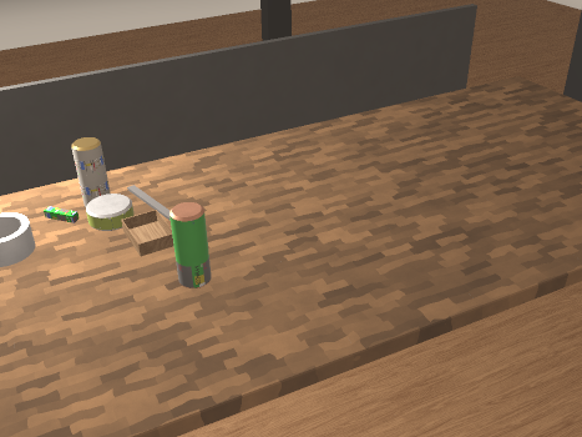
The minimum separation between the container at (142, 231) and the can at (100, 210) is 0.8 centimetres.
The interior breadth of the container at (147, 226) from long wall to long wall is 6.4 centimetres.
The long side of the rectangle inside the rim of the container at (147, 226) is 9.1 centimetres.
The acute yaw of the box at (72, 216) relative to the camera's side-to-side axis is 20 deg.
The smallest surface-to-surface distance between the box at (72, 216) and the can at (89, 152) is 3.1 centimetres.
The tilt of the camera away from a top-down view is 58 deg.
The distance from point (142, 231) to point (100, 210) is 8.7 centimetres.
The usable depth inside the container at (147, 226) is 2.4 centimetres.
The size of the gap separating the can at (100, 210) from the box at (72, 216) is 2.1 centimetres.
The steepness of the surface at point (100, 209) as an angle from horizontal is 2 deg.
